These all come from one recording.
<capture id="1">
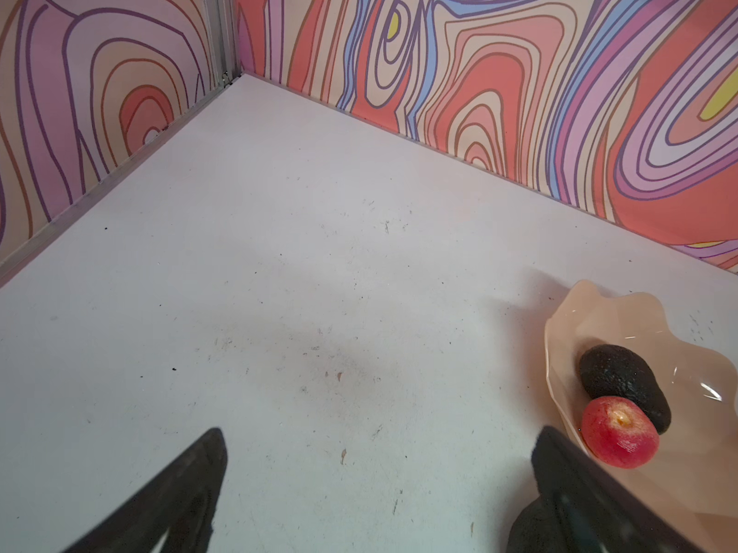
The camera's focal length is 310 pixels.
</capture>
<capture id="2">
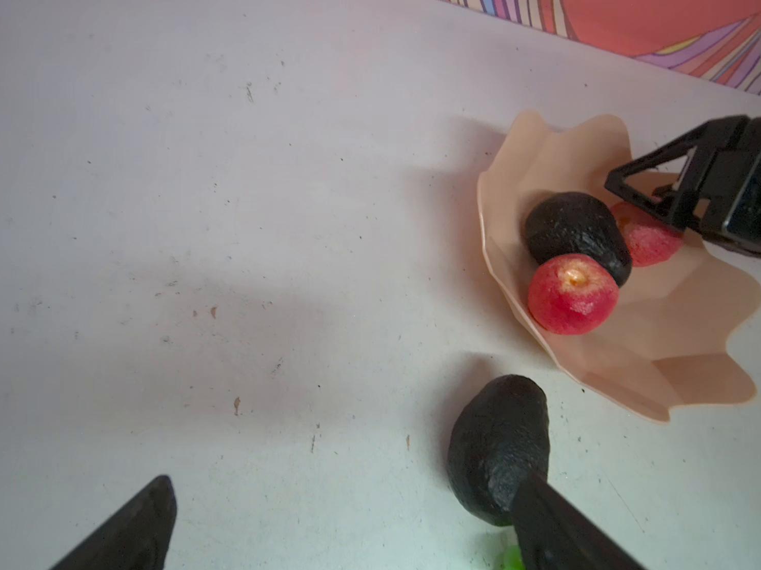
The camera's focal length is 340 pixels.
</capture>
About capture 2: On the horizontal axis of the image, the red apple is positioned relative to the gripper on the right.
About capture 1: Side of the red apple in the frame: right.
